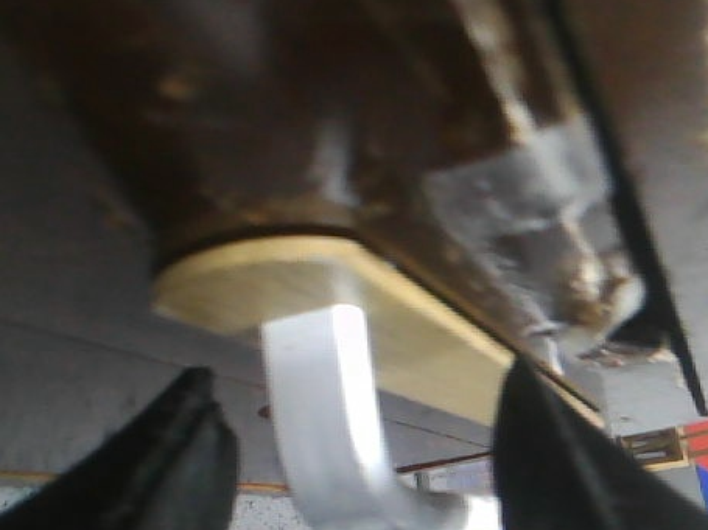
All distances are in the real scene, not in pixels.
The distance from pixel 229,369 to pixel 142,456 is 6.1 cm.
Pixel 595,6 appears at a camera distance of 6.3 cm.
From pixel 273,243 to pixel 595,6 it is 4.5 cm.
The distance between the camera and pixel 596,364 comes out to 18.5 cm.
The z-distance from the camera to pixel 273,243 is 9.1 cm.
